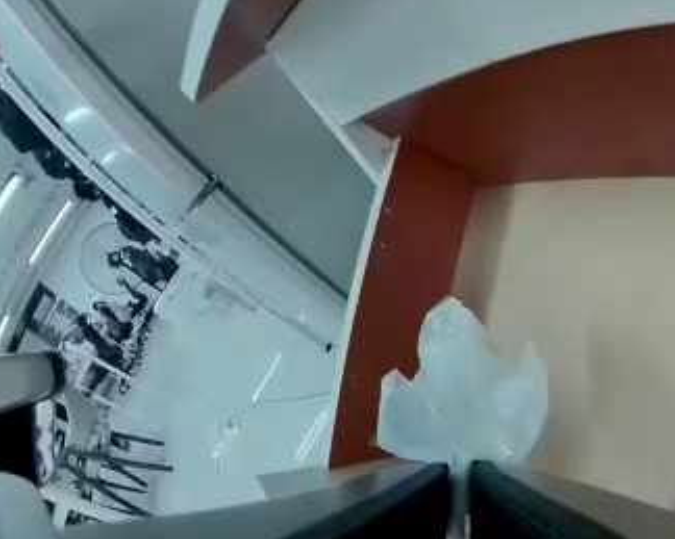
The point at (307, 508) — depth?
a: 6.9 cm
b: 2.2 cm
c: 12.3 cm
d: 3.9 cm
a
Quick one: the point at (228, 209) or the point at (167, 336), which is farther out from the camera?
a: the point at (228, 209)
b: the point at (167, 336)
b
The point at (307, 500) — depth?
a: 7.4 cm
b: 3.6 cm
a
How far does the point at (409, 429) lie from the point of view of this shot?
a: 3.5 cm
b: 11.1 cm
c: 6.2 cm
b
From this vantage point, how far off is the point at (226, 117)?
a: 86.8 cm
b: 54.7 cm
b
